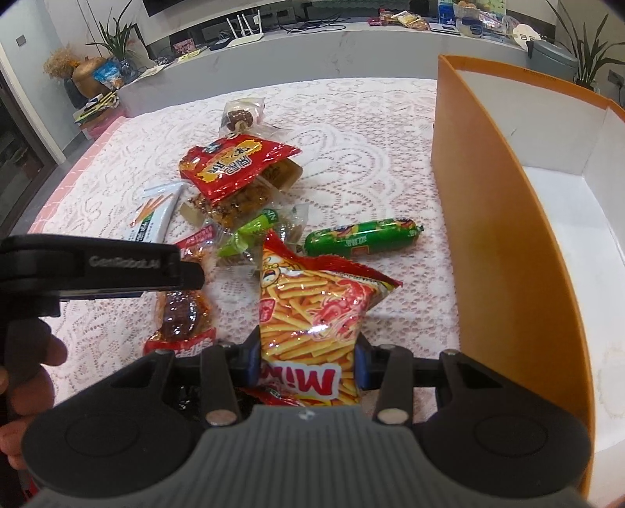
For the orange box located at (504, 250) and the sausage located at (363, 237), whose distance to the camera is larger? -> The sausage.
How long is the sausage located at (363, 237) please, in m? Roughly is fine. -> 0.09 m end to end.
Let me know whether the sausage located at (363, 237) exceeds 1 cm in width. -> yep
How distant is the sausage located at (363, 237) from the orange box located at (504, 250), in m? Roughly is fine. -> Roughly 0.11 m.
